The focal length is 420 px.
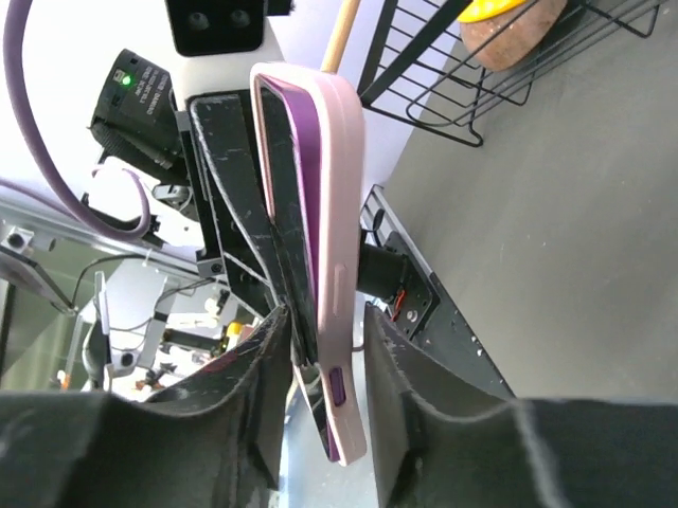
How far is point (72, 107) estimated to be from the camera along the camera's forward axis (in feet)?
2.249

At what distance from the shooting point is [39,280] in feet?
2.318

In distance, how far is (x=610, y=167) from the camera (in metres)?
0.296

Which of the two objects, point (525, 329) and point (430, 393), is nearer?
point (430, 393)

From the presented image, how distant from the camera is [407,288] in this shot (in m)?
0.519

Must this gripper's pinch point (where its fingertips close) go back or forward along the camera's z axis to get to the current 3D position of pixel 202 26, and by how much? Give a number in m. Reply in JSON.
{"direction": "forward", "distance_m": 0.031}

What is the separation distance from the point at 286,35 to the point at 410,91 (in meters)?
0.229

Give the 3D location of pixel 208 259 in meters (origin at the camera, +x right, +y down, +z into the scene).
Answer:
(-0.072, 0.001, 0.230)

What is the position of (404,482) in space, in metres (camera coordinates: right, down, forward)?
(0.010, 0.034, 0.063)

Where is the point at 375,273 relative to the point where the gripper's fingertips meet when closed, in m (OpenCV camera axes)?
(0.049, 0.000, 0.369)

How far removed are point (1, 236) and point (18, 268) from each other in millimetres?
119

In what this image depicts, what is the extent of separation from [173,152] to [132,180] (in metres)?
0.191

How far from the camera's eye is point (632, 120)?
291 mm

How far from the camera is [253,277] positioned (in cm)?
21.9

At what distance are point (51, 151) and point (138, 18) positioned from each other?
11.53 inches

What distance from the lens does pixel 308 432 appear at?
69.5 centimetres

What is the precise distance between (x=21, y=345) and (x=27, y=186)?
396.1 cm

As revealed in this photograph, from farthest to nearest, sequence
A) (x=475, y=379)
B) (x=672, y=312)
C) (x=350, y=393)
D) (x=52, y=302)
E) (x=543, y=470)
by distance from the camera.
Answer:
(x=52, y=302) → (x=475, y=379) → (x=672, y=312) → (x=350, y=393) → (x=543, y=470)

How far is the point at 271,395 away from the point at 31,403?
0.060 m

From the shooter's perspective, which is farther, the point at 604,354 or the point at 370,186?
the point at 370,186

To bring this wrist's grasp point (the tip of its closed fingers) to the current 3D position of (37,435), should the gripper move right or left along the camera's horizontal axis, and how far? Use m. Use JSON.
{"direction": "left", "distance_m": 0.020}

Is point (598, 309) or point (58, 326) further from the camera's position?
point (58, 326)

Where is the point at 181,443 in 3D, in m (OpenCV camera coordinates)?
(-0.017, 0.020, 0.044)

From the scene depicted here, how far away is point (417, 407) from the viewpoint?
2.56 inches

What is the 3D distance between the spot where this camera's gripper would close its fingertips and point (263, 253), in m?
0.045

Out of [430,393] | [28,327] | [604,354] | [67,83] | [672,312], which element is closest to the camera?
[430,393]

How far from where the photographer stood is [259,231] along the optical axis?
0.589 ft
